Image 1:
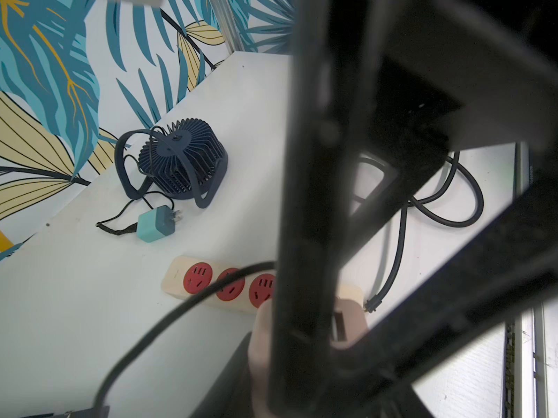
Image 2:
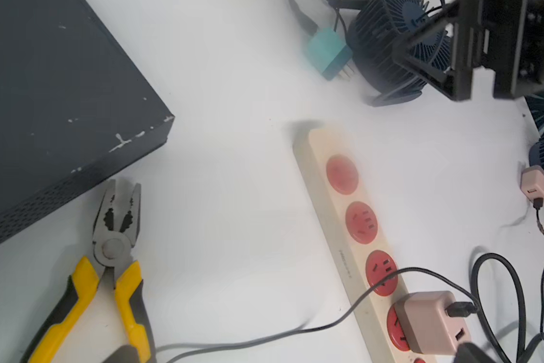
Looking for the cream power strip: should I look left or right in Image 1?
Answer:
Left
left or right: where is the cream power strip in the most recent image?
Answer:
Right
